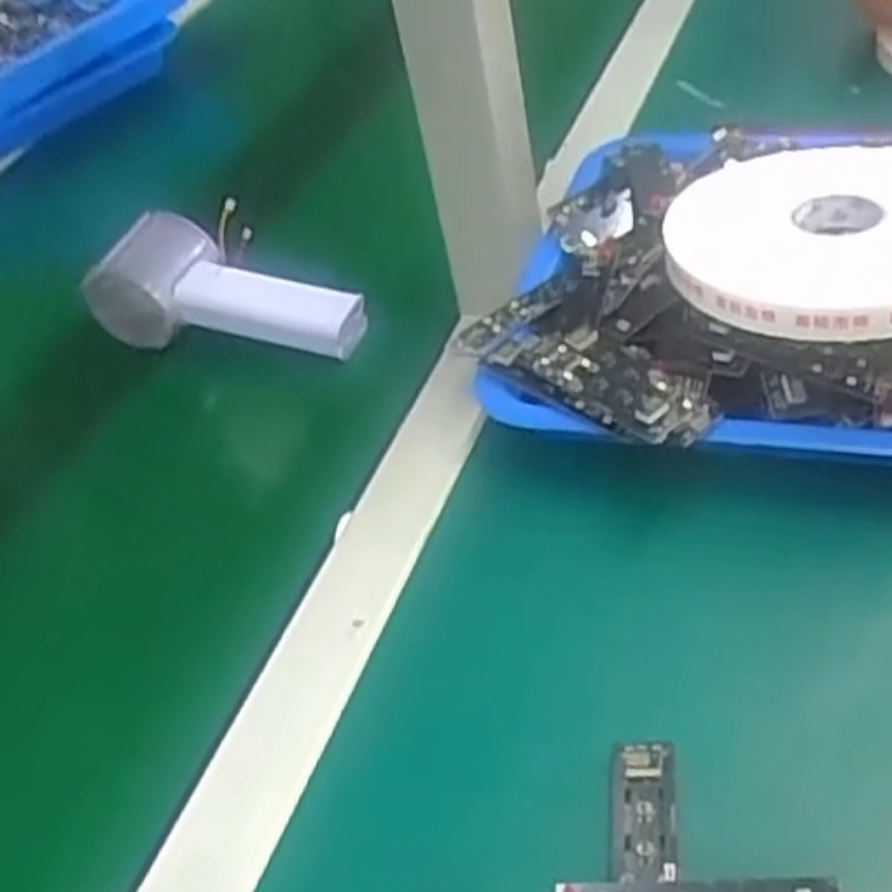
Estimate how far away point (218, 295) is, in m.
0.572
